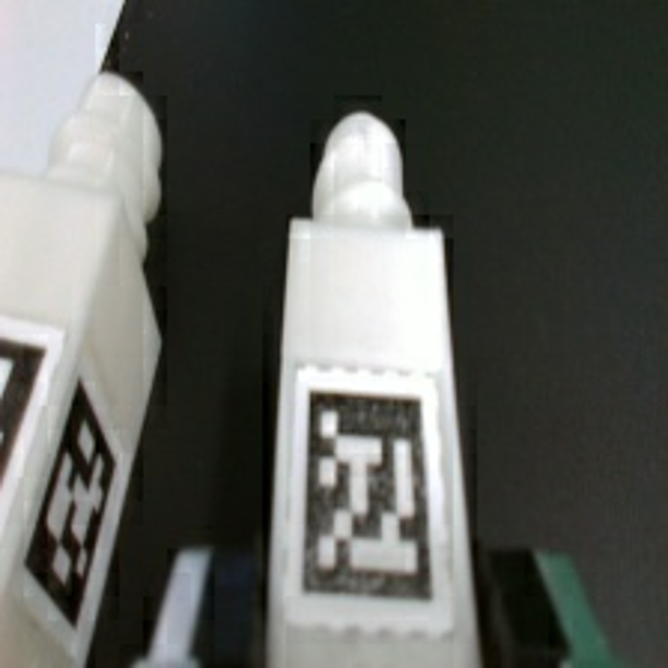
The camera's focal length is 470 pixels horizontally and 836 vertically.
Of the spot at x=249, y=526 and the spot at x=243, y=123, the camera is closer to the spot at x=249, y=526.
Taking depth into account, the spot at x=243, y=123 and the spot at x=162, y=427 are 0.060 meters apart.
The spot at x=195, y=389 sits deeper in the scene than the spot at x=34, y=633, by 0.039 meters.
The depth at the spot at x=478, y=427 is 0.111 meters.
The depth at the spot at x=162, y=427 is 0.108 meters.
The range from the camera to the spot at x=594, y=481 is 0.108 meters.
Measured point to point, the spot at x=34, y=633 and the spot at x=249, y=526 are 0.040 meters apart.
